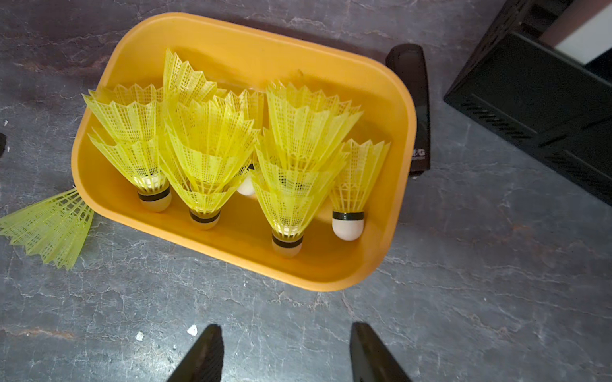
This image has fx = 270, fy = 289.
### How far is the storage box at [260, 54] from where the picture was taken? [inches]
8.8 in or so.

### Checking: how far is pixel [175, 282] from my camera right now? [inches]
Pixel [175, 282] sits about 9.4 in away.

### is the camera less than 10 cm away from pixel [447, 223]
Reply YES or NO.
NO.

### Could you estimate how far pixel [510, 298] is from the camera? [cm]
It's about 24.2 cm away.

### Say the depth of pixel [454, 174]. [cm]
26.0 cm, roughly.

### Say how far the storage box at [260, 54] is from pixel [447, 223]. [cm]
The distance is about 21.5 cm.

